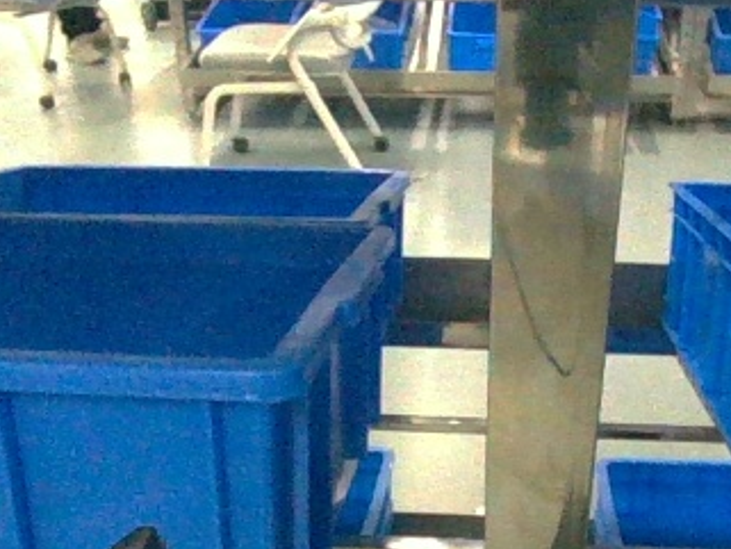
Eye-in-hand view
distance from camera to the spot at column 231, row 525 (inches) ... 17.3
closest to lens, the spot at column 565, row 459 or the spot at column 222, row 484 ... spot at column 565, row 459
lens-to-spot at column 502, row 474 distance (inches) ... 12.2
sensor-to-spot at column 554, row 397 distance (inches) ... 11.6
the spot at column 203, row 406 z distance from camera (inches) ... 16.3
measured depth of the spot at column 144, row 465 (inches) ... 16.9
